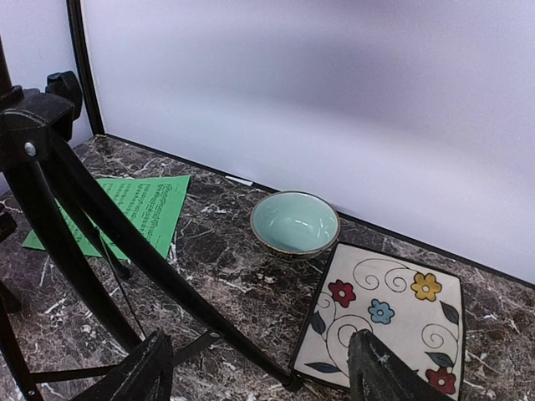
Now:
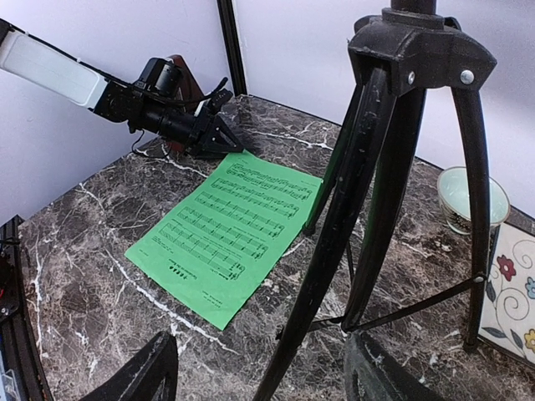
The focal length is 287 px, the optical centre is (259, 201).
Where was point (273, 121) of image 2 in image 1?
[117, 161]
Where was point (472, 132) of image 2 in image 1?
[80, 196]
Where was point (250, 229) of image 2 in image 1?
hidden
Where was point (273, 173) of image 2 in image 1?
hidden
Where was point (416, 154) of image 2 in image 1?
[255, 181]
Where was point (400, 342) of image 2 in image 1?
[212, 383]
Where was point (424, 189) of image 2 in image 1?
hidden
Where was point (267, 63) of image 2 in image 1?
[115, 101]
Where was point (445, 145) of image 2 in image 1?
[280, 169]
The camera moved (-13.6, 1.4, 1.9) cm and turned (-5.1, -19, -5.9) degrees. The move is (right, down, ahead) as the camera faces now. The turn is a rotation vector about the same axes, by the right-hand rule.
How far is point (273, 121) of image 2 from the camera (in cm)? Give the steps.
Same point in image 1: (117, 161)
Lens distortion: too large to triangulate
Depth: about 65.2 cm
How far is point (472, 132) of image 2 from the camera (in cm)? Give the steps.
Same point in image 1: (80, 196)
Lens distortion: too large to triangulate
Depth: about 10.5 cm
